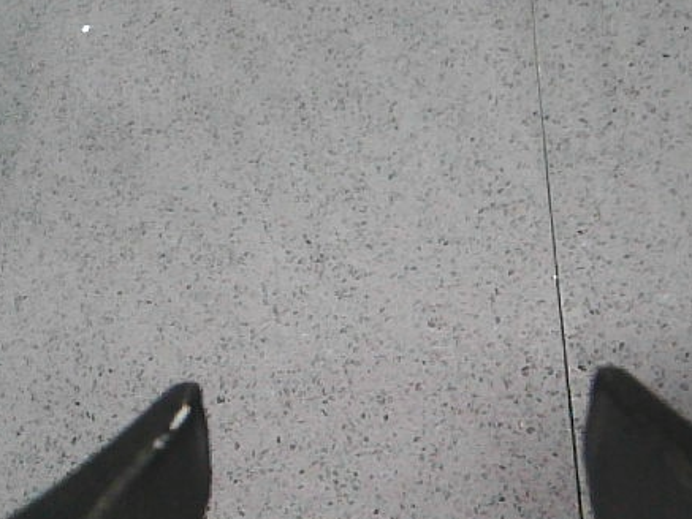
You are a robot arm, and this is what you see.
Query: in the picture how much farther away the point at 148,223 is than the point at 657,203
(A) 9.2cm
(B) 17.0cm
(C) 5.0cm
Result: A
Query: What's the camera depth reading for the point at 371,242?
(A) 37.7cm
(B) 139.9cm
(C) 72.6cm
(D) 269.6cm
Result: A
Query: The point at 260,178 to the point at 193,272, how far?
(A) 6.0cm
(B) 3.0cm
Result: A
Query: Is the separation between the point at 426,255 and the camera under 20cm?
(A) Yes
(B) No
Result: B
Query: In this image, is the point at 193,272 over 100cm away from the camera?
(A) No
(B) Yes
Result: A
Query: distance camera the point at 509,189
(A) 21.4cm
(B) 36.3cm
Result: B
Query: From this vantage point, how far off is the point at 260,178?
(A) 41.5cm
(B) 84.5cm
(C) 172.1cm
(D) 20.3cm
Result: A
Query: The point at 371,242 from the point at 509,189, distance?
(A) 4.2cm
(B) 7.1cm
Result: B
